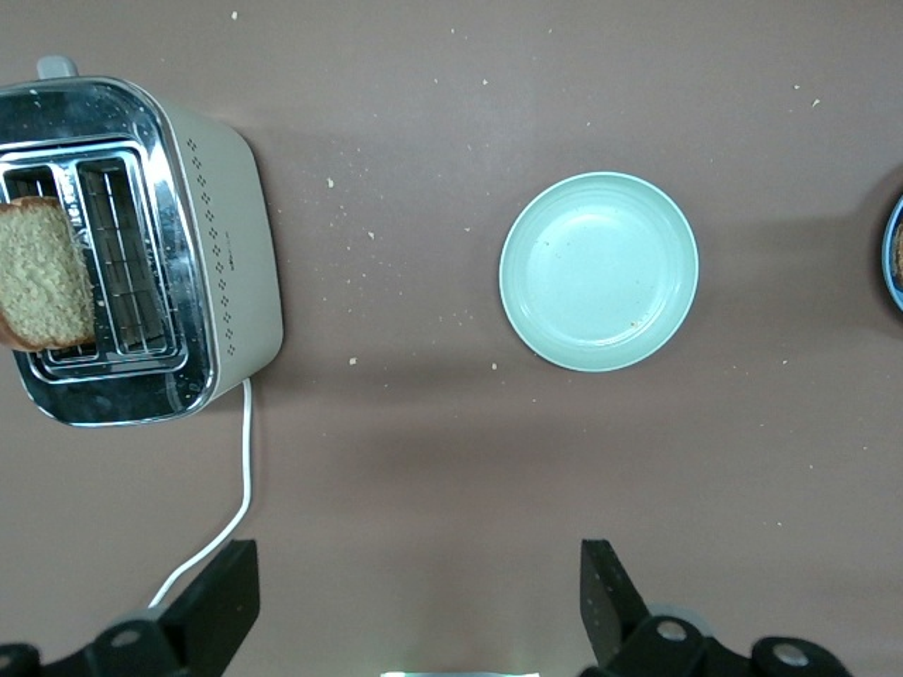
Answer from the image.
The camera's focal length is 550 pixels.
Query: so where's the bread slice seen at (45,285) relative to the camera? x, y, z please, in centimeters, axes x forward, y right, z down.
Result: (38.1, -28.8, -4.1)
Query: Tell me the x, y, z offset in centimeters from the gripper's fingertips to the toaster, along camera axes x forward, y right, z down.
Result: (21.3, -19.8, -17.5)
